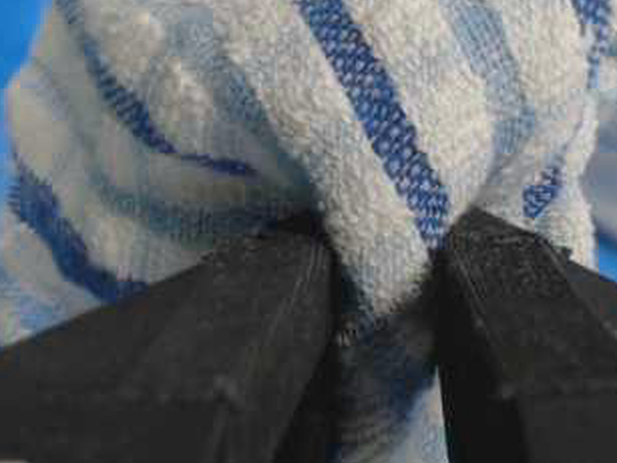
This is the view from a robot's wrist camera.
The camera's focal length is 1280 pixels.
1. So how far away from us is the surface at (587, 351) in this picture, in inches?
3.7 in
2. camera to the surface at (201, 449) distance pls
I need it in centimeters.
8.4 cm
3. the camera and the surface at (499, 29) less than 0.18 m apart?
Yes
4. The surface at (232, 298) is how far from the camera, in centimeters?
11.3 cm
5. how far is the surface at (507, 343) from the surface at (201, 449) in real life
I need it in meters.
0.026 m
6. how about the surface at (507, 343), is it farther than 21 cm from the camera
No
